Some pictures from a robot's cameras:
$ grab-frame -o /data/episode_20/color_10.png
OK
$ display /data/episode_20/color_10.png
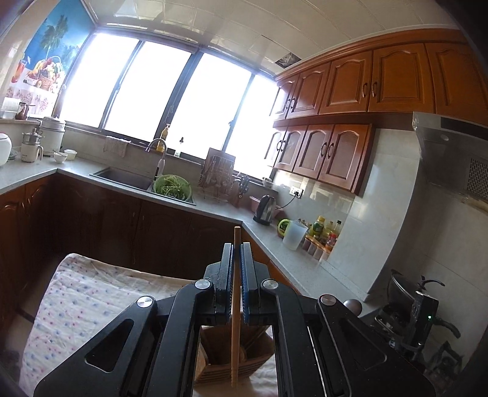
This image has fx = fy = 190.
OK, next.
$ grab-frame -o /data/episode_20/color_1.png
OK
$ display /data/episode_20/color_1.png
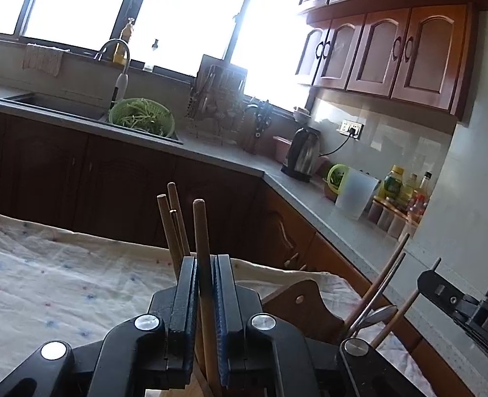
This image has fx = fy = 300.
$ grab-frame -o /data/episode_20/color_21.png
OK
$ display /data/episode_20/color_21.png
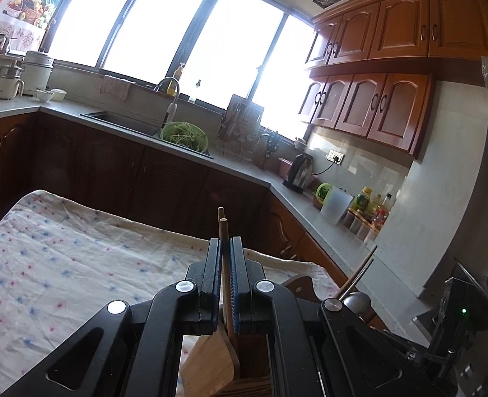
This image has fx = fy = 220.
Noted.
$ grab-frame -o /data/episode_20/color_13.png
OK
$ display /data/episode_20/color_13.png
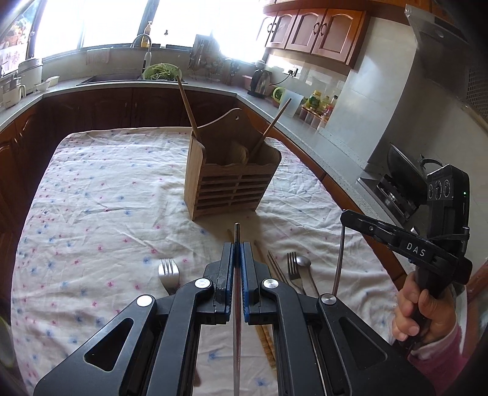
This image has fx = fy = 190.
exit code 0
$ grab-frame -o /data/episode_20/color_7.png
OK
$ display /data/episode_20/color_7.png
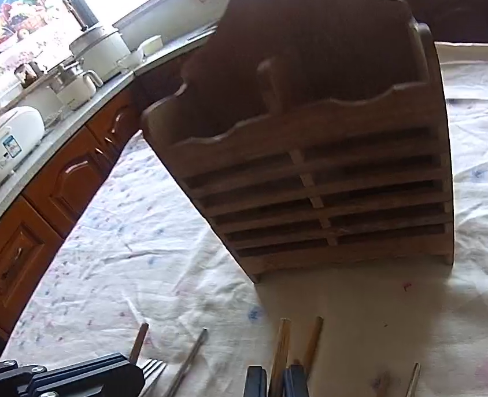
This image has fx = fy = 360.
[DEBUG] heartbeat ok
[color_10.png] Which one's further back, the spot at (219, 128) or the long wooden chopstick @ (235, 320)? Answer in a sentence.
The spot at (219, 128), it's more distant.
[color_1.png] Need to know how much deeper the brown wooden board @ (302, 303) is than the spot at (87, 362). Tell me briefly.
13.6 cm.
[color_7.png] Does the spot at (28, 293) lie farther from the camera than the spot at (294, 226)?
yes
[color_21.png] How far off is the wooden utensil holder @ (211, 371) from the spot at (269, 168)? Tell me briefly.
Best guess: 157.7 cm.
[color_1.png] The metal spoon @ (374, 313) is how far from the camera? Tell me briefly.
Depth: 21.9 cm.
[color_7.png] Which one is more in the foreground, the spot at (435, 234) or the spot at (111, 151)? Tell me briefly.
The spot at (435, 234).
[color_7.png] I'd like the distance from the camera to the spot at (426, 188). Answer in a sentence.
Its depth is about 16.4 cm.
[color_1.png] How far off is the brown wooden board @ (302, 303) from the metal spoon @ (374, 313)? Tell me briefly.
Looks like 7.1 cm.
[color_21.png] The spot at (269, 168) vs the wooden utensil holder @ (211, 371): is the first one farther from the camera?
yes
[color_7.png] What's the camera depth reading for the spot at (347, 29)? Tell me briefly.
About 17.5 cm.
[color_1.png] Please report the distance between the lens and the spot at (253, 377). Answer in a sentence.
That's 7.1 cm.
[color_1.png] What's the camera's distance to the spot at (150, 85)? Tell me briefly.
148.2 cm or so.
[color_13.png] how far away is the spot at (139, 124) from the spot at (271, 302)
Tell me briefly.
~133.8 cm
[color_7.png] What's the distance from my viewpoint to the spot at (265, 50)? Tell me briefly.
19.7 cm or so.
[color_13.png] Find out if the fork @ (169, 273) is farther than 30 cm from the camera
no
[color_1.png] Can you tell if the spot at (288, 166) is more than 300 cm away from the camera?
no
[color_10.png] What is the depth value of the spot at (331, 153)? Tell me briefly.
Maybe 107.0 cm.
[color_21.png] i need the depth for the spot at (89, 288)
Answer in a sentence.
It's 24.4 cm away.
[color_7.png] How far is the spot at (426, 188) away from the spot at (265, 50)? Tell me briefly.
11.7 cm
